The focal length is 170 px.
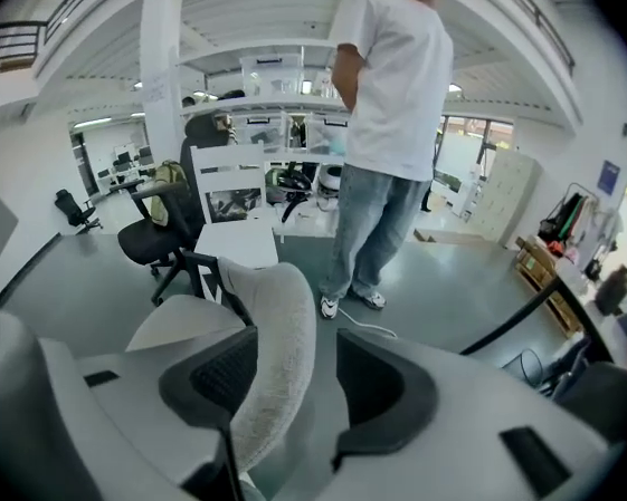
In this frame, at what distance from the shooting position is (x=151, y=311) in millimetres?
790

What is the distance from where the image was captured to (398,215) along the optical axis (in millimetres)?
583

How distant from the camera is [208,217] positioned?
2.754 ft

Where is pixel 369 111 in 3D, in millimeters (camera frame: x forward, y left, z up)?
(391, -167, 397)

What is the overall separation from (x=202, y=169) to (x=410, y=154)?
35.24 inches

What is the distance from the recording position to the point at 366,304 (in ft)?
3.447

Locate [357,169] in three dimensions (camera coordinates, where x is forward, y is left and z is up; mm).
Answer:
(493, -139, 255)

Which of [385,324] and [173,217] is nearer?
[173,217]

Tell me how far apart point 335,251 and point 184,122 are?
5.077ft

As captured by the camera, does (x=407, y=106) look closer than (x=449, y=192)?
Yes

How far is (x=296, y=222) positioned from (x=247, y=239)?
38.46 inches

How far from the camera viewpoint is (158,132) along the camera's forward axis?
0.815 metres

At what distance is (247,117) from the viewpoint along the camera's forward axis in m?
0.952

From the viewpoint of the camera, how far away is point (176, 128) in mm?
884

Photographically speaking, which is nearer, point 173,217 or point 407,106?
point 407,106

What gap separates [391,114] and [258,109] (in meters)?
1.390

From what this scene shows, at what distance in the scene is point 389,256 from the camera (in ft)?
2.437
